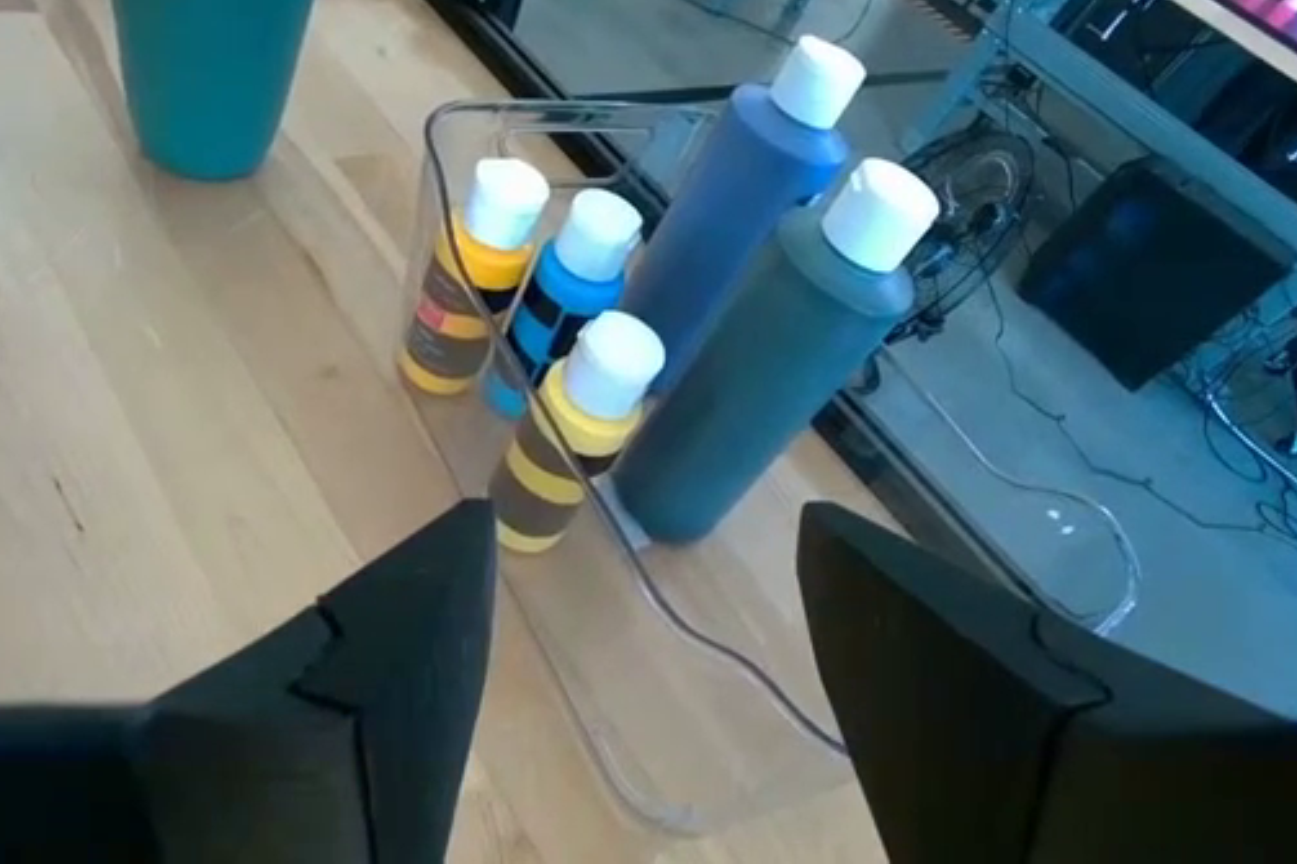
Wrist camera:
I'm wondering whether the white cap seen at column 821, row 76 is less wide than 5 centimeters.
Yep
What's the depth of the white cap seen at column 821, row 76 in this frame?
The camera is 29.5 centimeters from the white cap seen at column 821, row 76.
